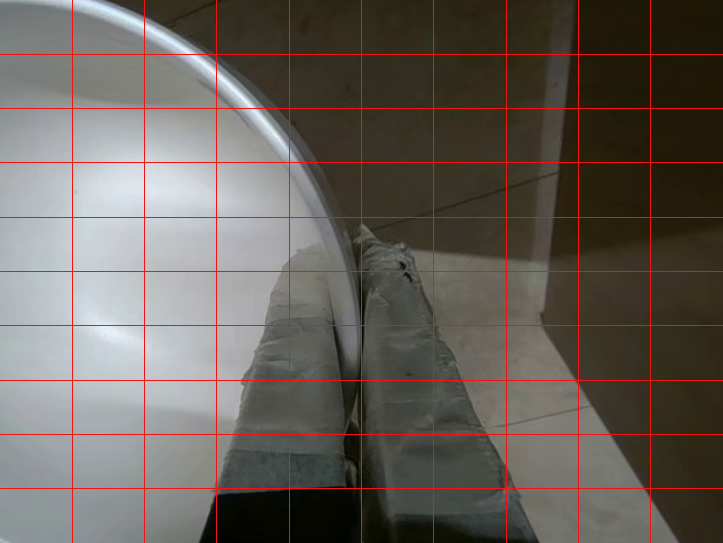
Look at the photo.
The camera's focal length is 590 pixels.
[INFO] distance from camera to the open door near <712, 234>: 40.4 cm
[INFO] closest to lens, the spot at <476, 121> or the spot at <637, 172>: The spot at <637, 172>
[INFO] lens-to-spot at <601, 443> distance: 89.6 cm
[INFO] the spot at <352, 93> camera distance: 76.5 cm
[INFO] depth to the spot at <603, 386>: 58.7 cm
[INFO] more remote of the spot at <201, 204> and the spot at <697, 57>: The spot at <697, 57>
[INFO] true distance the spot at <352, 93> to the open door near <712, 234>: 47.8 cm
